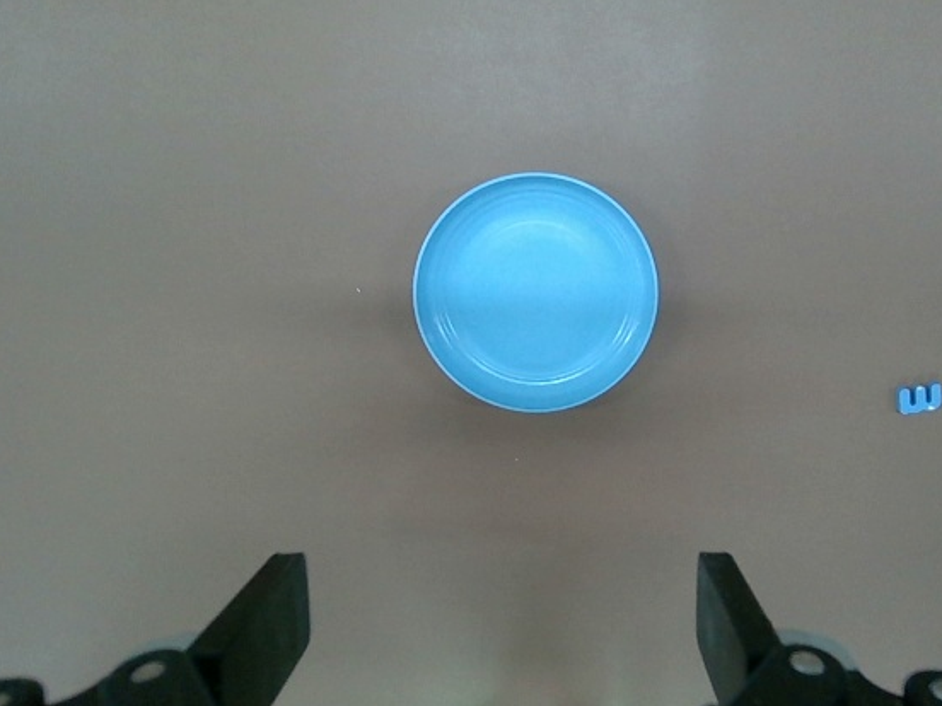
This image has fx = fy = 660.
[request] how far in front of the tool tip is the blue plate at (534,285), along the approach
(A) 12.9 cm
(B) 39.5 cm
(C) 22.6 cm
[reply] (B)
[request] Which way should you move, and how far in each direction, so you point directly at the blue plate?
(A) 0.0 cm right; 5.5 cm down
(B) 0.0 cm right; 5.5 cm up
[reply] (B)
